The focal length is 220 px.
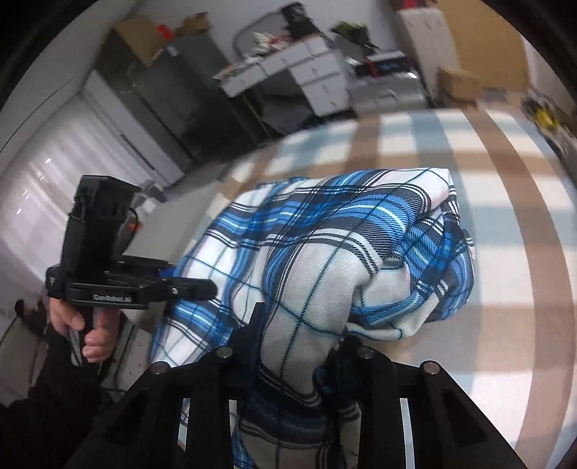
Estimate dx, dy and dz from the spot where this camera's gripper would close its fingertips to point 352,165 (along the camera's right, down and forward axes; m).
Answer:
(0.103, -0.181, 0.238)

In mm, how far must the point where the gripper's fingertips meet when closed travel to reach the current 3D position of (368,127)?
433

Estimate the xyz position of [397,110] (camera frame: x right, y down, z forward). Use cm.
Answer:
(63.1, -82.0, 105.5)

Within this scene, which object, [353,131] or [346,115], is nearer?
[353,131]

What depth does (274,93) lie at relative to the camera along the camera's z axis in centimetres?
150.6

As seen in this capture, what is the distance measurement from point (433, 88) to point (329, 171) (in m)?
1.32

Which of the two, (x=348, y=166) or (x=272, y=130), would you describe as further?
(x=272, y=130)

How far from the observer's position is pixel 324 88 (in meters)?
1.29

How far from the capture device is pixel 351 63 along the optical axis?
1.22m

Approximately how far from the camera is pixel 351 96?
1.11m

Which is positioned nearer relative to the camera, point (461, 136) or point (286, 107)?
point (461, 136)

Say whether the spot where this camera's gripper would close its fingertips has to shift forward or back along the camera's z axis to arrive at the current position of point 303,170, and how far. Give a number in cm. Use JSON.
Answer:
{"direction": "forward", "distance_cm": 30.1}

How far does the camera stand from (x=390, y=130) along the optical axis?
37.0cm

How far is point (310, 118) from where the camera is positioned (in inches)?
63.15

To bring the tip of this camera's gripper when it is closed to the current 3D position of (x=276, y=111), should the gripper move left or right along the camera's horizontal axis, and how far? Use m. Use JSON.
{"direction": "left", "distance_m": 0.153}

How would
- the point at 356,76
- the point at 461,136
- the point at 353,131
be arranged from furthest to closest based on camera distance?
the point at 356,76, the point at 353,131, the point at 461,136

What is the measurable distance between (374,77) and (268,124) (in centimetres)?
105.4

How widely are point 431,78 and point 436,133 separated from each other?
118.8 cm

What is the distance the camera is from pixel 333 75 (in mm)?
1195

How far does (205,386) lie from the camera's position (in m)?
0.06

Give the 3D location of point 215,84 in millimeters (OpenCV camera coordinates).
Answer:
(-667, -1382, 1436)

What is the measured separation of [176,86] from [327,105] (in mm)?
1348

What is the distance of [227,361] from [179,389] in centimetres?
2.4

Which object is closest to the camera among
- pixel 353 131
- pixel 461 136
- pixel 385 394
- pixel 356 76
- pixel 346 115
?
pixel 385 394

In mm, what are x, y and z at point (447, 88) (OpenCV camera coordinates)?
(810, -828, 727)

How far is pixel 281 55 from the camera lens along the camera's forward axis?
1125 millimetres

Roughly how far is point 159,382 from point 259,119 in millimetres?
2104
